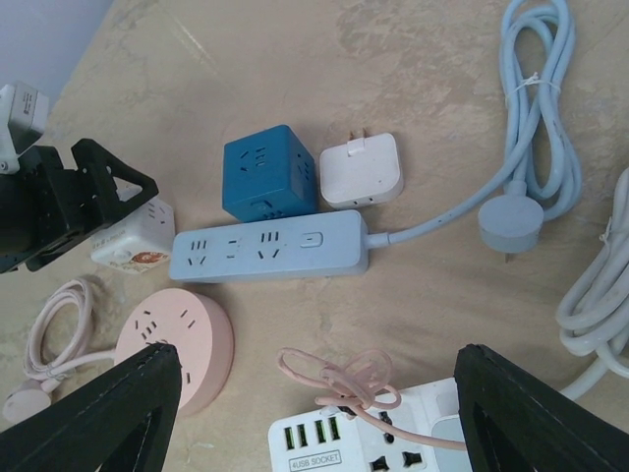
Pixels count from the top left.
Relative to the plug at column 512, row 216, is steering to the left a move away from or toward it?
away from
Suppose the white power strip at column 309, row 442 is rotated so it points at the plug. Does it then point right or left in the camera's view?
right
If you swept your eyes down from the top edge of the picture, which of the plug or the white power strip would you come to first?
the plug
